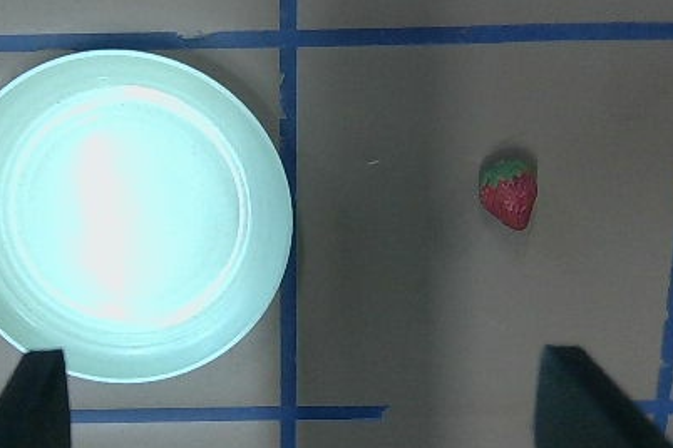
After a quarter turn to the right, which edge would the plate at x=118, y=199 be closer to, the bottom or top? top
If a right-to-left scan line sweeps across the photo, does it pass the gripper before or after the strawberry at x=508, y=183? after
